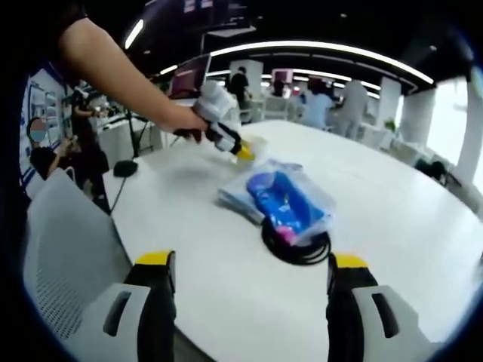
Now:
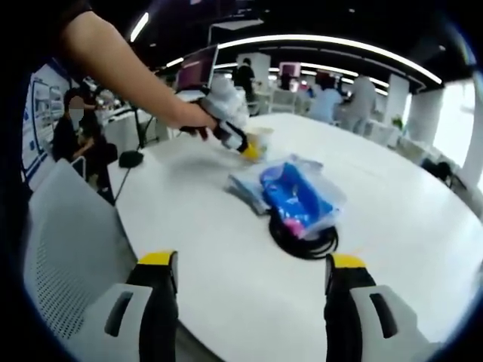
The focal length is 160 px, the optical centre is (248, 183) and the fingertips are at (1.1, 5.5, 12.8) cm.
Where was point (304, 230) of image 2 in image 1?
[296, 237]
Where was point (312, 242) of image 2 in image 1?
[304, 248]
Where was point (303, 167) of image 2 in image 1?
[293, 174]
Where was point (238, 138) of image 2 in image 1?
[231, 139]
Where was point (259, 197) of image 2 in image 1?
[252, 205]
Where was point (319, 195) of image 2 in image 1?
[310, 202]
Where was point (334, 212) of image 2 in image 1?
[325, 218]
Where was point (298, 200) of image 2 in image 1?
[290, 207]
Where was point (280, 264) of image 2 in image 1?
[274, 271]
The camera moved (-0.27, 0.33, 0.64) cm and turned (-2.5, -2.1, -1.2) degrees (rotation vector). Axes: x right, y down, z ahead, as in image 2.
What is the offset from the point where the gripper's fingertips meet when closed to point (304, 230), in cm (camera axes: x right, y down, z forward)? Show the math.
In image 1: (296, 237)
Lens distortion: small
Corrected for the turn = (296, 237) rotated by (2.5, 2.1, 1.2) degrees = (301, 231)
Disparity in x = 301 - 304 = -3 px, too small to triangulate
Depth by eye: about 20.1 cm
Right of the camera: about 7.6 cm
Down from the camera: about 6.3 cm
Offset = (right, down, depth) - fingertips = (7.6, 6.3, 20.1) - (1.1, 5.5, 12.8) = (6.5, 0.8, 7.3) cm
Between the fingers? no
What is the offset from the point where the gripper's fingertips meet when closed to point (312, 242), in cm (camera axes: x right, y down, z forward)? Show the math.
In image 1: (304, 248)
Lens distortion: too large to triangulate
Depth by eye: about 20.8 cm
Right of the camera: about 9.2 cm
Down from the camera: about 8.5 cm
Offset = (right, down, depth) - fingertips = (9.2, 8.5, 20.8) - (1.1, 5.5, 12.8) = (8.1, 3.0, 8.0) cm
Between the fingers? no
